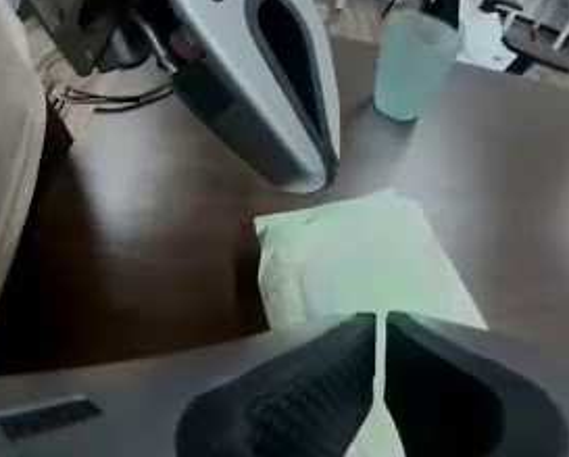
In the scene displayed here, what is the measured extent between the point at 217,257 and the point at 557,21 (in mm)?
4286

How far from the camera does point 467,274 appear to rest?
223 millimetres

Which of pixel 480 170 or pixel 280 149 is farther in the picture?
pixel 480 170

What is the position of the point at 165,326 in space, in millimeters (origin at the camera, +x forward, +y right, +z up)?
(209, -77, -63)

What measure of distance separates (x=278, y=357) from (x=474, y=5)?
5.029 feet

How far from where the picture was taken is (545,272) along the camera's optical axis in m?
0.22

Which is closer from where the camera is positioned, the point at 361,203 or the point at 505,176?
the point at 361,203

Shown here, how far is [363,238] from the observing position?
180mm

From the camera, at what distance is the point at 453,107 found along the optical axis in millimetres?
329

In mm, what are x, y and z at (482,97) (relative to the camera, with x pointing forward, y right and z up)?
(344, 267, 176)

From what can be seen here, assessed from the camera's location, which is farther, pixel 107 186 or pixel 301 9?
pixel 107 186

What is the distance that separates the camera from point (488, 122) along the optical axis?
0.32 metres

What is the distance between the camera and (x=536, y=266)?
22.3 centimetres

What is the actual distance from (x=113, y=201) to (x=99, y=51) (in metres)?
0.14

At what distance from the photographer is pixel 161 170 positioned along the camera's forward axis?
0.880 feet

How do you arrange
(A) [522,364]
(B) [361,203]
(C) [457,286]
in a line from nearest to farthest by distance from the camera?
(A) [522,364]
(C) [457,286]
(B) [361,203]

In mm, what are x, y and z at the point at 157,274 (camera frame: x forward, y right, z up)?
(226, -88, -33)

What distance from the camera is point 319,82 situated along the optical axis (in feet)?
0.46

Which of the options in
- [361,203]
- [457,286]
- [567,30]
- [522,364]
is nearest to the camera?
[522,364]

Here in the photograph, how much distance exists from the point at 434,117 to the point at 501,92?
16.4 cm

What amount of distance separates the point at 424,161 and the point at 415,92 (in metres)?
0.07

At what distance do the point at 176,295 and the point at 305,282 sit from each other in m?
0.10

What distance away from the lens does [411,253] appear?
0.17 meters
